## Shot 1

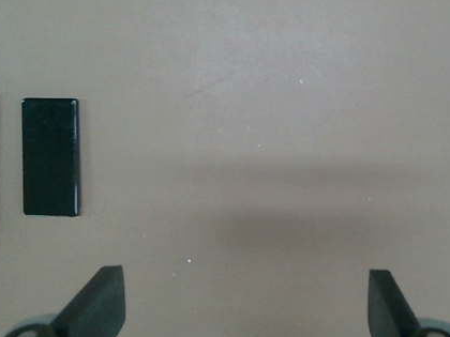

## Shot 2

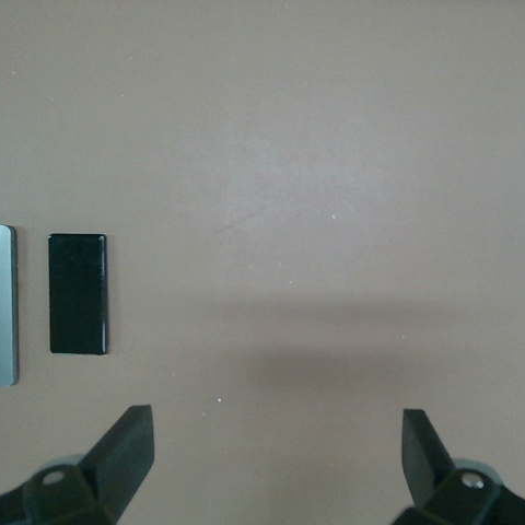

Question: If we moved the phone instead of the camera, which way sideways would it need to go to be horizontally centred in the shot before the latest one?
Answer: Right

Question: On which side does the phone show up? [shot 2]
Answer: Left

